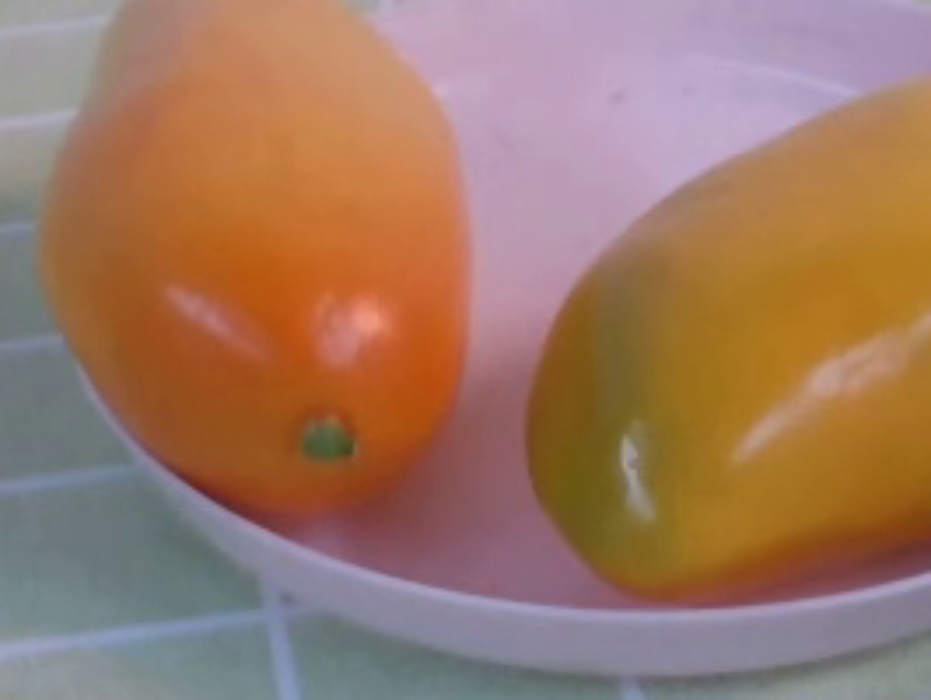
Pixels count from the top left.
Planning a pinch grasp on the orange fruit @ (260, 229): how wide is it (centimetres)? 7 centimetres
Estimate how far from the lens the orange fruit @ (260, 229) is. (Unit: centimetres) 29 centimetres
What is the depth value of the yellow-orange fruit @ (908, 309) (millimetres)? 270 millimetres
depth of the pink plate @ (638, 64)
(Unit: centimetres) 41 centimetres
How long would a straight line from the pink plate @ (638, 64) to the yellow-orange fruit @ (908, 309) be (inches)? 6 inches
